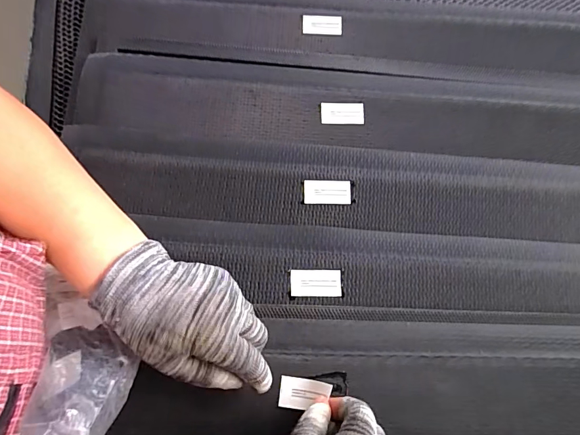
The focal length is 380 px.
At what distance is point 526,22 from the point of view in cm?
46.8

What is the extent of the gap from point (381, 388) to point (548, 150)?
0.323 meters

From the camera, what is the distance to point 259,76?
1.533ft

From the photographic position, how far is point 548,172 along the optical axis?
0.409 m

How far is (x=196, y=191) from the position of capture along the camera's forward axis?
42.3cm

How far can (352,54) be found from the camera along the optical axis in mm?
475

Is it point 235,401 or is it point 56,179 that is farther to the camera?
point 235,401

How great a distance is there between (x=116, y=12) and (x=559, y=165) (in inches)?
21.93

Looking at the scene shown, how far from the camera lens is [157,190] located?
1.383 ft

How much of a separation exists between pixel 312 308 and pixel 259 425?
11.0 cm

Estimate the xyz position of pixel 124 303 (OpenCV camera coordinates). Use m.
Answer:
(-0.119, 0.063, 0.289)

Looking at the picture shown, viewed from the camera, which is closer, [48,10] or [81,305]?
[81,305]

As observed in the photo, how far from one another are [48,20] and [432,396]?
61.0cm

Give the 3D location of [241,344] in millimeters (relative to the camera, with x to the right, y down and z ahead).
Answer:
(-36, 96, 293)

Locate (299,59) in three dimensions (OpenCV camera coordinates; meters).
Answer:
(0.012, -0.195, 0.475)

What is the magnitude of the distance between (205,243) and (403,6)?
1.283ft

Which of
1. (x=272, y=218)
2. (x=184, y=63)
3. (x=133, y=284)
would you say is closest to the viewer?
(x=133, y=284)

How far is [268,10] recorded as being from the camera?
49.6 cm

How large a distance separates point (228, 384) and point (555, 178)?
0.397 m

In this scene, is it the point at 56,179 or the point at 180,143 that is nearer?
the point at 56,179

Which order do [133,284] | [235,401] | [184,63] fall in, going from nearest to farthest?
1. [133,284]
2. [235,401]
3. [184,63]

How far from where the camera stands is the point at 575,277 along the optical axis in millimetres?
370

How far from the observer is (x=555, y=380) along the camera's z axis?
13.07 inches
